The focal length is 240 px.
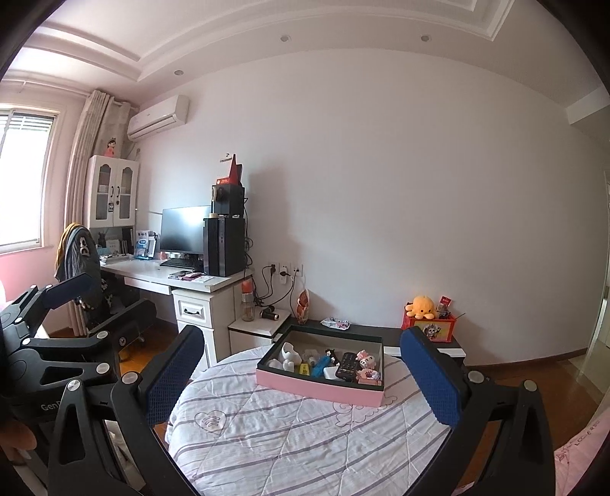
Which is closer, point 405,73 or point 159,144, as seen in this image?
point 405,73

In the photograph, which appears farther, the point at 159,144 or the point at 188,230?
the point at 159,144

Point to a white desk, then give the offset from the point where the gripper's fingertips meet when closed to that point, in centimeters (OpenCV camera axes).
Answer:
(183, 285), offset (-68.0, 10.3, 111.5)

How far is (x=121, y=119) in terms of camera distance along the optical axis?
1692 mm

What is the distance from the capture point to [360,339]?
0.637 m

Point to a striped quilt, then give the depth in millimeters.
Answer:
[290,435], 336 millimeters

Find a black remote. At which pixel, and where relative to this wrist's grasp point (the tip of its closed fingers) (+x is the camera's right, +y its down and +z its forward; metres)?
[346,367], offset (0.107, 0.214, 0.380)

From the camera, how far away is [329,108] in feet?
4.700

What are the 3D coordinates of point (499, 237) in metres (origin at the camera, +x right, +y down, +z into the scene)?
(1.427, -0.175, 1.231)

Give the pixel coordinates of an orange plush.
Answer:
[421, 307]

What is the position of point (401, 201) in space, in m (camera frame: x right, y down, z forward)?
(0.658, -0.390, 1.401)

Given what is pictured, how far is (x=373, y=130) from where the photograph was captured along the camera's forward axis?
1.384m

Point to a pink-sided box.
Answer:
(317, 387)

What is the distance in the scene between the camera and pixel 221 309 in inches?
51.49

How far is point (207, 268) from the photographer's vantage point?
4.619 feet

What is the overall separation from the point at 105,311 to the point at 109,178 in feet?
4.144

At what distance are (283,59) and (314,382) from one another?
221.1 cm

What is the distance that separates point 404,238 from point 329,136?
2.818 ft

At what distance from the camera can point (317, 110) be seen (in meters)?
1.457

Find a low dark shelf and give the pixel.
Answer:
[381,332]

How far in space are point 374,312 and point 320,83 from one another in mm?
1742

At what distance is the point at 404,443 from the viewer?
29.3 centimetres
